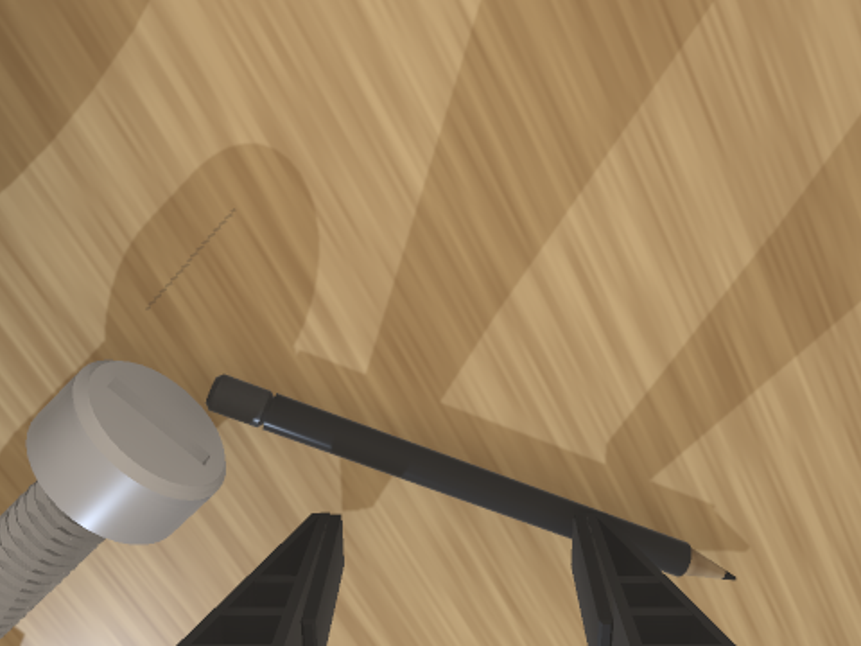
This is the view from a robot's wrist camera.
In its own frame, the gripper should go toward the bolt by 55 millimetres left and 29 millimetres up.
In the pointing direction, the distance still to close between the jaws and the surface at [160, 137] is 6 millimetres.
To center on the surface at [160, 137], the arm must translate left.
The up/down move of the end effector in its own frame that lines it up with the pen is 15 millimetres up.
